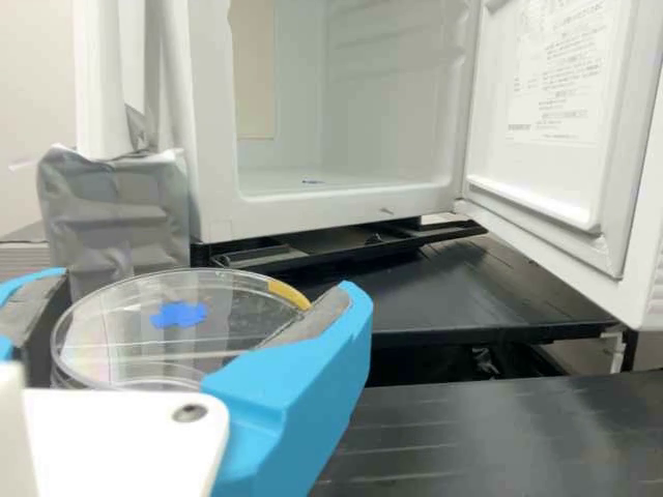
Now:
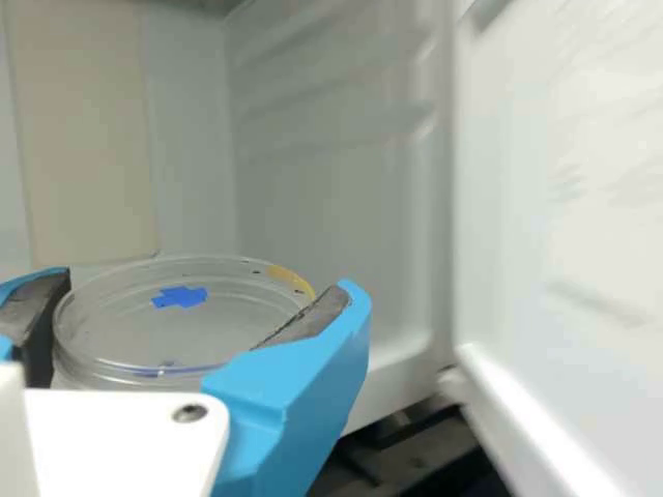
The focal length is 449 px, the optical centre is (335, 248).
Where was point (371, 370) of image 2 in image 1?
[420, 189]
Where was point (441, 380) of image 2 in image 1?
[456, 204]
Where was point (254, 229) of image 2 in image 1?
[335, 127]
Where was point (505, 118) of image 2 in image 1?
[498, 57]
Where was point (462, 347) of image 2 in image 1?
[469, 177]
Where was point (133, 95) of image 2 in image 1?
[266, 30]
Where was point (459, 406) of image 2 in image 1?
[462, 221]
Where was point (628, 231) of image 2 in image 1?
[528, 98]
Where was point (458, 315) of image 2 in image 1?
[467, 165]
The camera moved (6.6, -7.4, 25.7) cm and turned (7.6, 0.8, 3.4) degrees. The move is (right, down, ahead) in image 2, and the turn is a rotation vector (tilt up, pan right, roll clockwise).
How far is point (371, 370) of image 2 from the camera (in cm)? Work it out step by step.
In image 1: (420, 189)
Lens distortion: small
With the camera's turn undone = (420, 189) rotated by (-7.6, -0.8, -3.4) degrees = (411, 244)
Parallax in y = 244 − 370 = -126 px
Pixels from centre = 244 − 248 = -4 px
Depth = (focal length × move down − pixels from centre × move ahead) ÷ parallax = (449 × (-7.4) − (-4) × 25.7) ÷ (-126) = (-3322.6 − (-102.8)) ÷ (-126) = -3219.8 ÷ (-126) = 25.6 cm
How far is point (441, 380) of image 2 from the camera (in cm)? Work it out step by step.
In image 1: (456, 204)
Lens distortion: small
With the camera's turn undone = (456, 204) rotated by (-7.6, -0.8, -3.4) degrees = (448, 257)
Parallax in y = 257 − 380 = -123 px
Pixels from centre = 257 − 248 = 9 px
Depth = (focal length × move down − pixels from centre × move ahead) ÷ parallax = (449 × (-7.4) − 9 × 25.7) ÷ (-123) = (-3322.6 − 231.3) ÷ (-123) = -3553.9 ÷ (-123) = 28.9 cm
